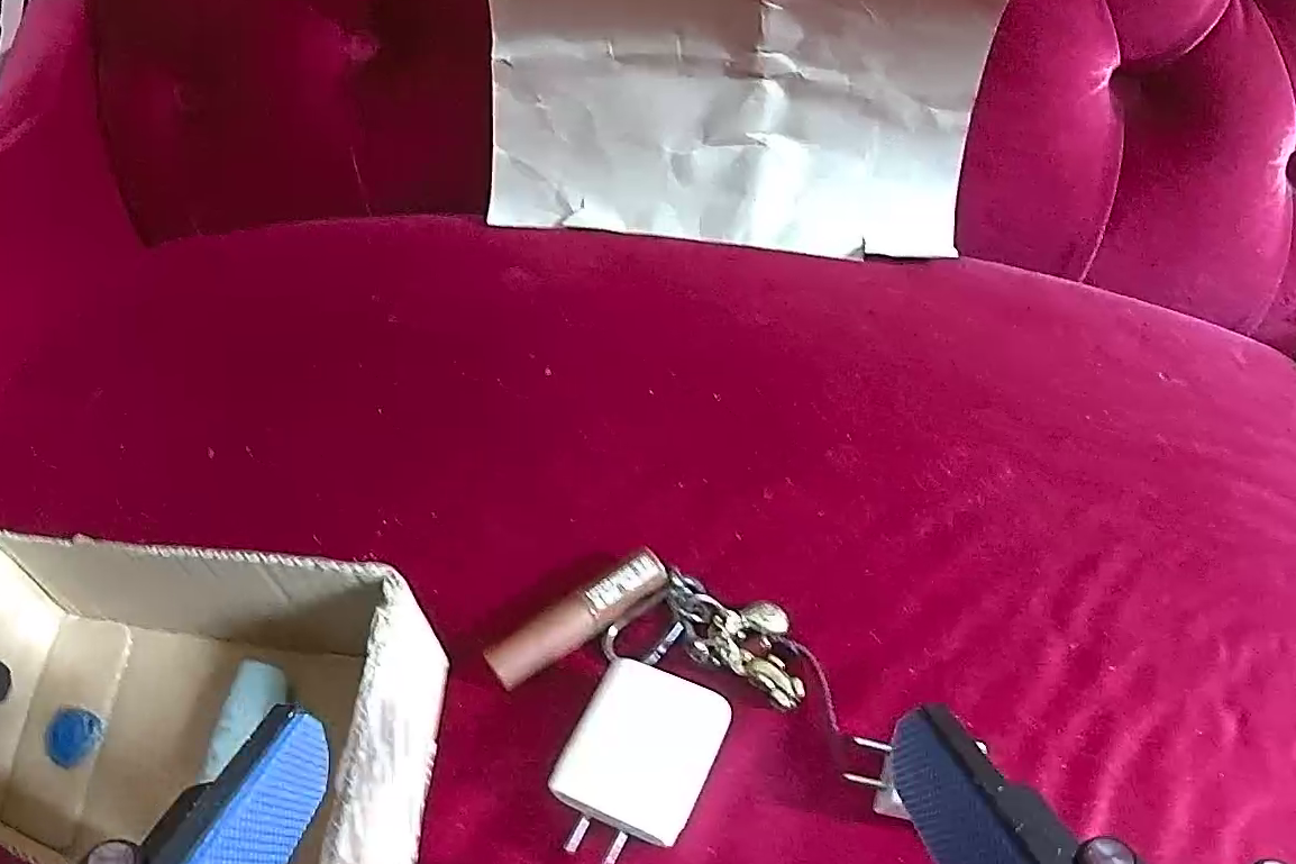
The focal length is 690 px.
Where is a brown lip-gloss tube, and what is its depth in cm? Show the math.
Pixel: (580, 616)
Opposite edges: (493, 671), (663, 564)
Size in the image = √((663 - 493)² + (671 - 564)²) = 201 px
True size ≈ 7.3 cm
Distance = focal length · true size / size in the image = 690 · 7.3 / 201 = 25.1 cm
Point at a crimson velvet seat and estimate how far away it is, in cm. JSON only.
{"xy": [206, 291], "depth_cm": 42.1}
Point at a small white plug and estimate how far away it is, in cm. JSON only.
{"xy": [636, 763], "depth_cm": 20.4}
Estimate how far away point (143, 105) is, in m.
0.421
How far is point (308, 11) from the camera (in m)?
0.368
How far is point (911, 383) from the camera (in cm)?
32.0
